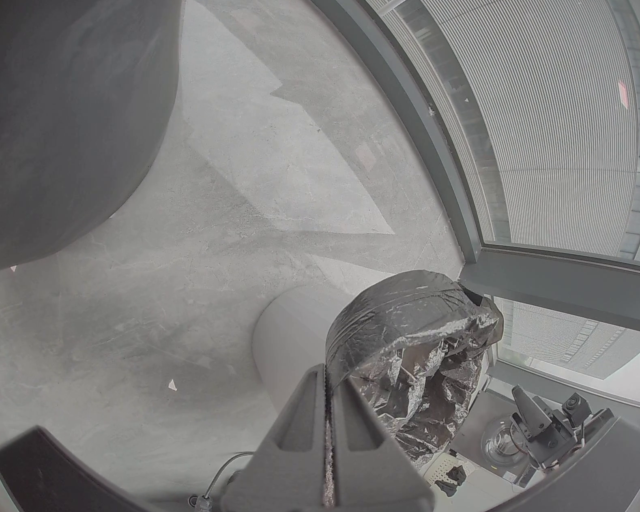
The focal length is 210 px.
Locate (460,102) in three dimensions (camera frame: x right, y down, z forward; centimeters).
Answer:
(30.6, -34.0, 34.3)

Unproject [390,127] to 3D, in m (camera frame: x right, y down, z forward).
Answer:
(0.149, -0.275, 0.395)

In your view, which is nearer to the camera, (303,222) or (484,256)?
(303,222)

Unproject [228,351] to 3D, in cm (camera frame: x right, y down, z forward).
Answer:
(-13.6, 14.0, 27.9)

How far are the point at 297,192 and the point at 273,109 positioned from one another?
0.132 m

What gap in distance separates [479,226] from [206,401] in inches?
33.33

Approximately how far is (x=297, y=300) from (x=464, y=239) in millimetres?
584

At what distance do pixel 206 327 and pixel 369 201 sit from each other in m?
0.346

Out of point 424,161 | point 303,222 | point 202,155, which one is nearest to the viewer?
point 202,155

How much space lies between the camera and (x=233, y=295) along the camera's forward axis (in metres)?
0.276

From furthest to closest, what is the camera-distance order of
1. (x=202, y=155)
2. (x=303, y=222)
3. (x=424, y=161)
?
(x=424, y=161) > (x=303, y=222) > (x=202, y=155)

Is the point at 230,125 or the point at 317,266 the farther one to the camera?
the point at 317,266

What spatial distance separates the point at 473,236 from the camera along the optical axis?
0.587 metres

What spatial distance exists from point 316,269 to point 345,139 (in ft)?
0.768

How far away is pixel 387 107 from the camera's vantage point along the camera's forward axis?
15.11 inches

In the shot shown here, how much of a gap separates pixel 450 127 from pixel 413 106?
12.9cm

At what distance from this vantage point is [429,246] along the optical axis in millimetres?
525

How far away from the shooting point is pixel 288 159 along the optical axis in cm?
29.4

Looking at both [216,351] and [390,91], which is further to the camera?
[390,91]

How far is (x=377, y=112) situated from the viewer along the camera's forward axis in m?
0.372

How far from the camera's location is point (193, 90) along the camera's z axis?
206mm

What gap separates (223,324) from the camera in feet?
0.892

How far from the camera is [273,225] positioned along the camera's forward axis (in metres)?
0.297
